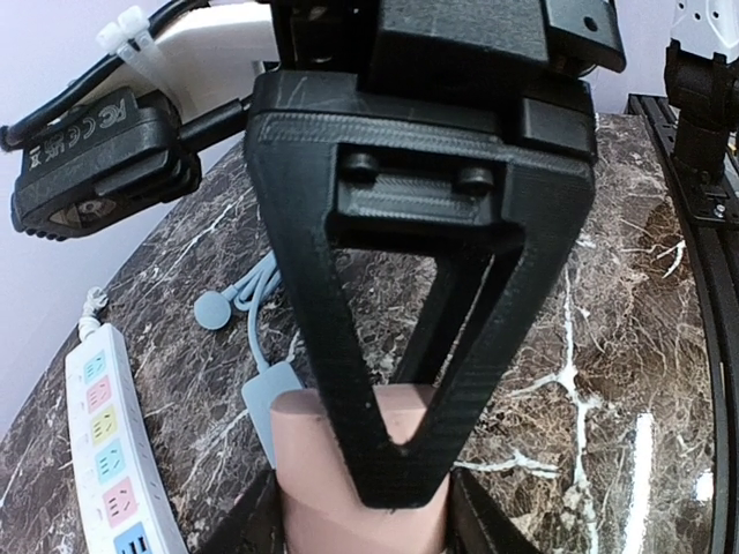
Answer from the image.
In terms of depth, which comes first from the camera: point column 468, row 263 or point column 29, row 244?
A. point column 468, row 263 B. point column 29, row 244
Answer: A
Which is more close to camera, point column 163, row 217 or point column 622, row 431?
A. point column 622, row 431 B. point column 163, row 217
Answer: A
What's the distance to point column 358, row 369 from the camera position?
A. 3.6 centimeters B. 6.6 centimeters
Answer: B
Tell me the distance from the camera to point column 325, row 316.
A. 6.4 centimeters B. 3.4 centimeters
Answer: A
Find the distance between point column 355, row 469 and the camera.
A. 19.8 centimeters B. 33.3 centimeters C. 11.8 centimeters D. 7.0 centimeters
Answer: D
What's the as-the-crow-flies distance from point column 358, row 369 to point column 29, row 244?
A. 33.2 centimeters B. 58.2 centimeters
Answer: B
